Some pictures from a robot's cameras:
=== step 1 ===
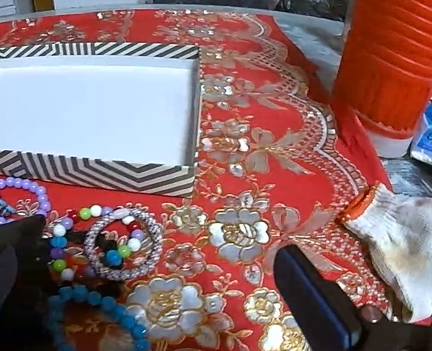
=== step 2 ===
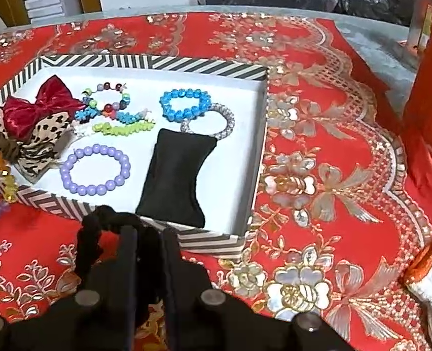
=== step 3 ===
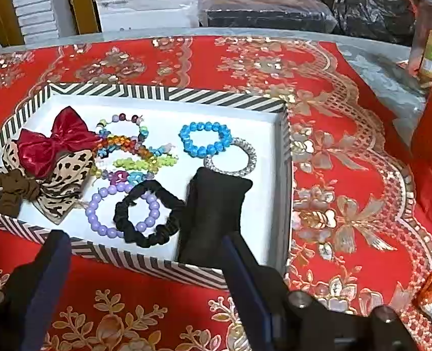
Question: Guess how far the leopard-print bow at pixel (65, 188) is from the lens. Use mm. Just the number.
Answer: 267

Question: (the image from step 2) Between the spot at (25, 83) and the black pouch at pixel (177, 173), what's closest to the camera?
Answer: black pouch at pixel (177, 173)

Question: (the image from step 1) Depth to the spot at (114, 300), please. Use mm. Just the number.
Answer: 179

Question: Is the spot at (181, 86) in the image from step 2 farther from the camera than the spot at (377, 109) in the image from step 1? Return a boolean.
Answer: True

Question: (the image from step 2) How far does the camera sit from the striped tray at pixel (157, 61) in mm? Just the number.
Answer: 365

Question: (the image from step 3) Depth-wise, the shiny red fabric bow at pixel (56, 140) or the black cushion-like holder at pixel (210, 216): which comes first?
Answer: black cushion-like holder

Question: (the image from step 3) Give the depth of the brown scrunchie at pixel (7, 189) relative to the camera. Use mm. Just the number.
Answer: 249

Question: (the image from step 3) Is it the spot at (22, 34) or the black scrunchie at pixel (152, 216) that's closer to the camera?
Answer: black scrunchie at pixel (152, 216)

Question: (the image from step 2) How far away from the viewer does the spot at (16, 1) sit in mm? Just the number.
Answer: 961

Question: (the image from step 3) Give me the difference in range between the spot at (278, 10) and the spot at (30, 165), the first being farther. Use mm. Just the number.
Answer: 375

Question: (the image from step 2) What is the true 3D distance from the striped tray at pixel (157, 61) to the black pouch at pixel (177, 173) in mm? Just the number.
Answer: 196

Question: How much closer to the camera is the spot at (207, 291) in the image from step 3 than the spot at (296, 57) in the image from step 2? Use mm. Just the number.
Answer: 209

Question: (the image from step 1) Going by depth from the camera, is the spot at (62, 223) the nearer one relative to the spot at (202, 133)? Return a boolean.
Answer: True

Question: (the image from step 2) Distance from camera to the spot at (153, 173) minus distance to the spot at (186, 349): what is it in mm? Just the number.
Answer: 180

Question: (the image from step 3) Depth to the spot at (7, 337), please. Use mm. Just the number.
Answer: 57

